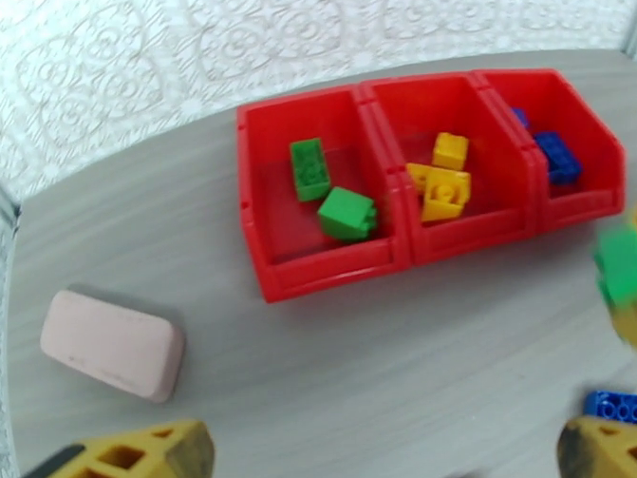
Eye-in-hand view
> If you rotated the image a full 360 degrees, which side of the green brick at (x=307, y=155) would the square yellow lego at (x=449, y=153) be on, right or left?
right
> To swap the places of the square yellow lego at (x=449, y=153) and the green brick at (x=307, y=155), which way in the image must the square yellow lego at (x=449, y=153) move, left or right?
left
